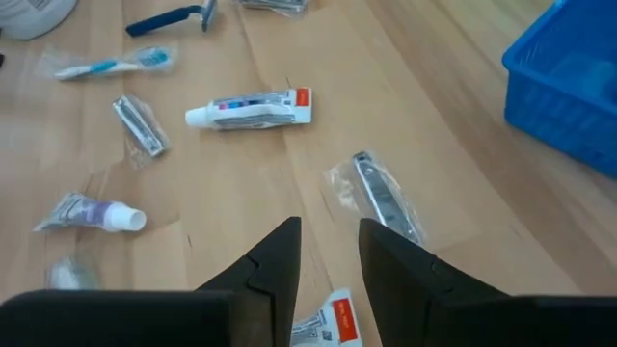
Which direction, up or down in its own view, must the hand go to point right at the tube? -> Up.
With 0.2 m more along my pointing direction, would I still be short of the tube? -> No.
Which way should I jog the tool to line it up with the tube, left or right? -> Left.
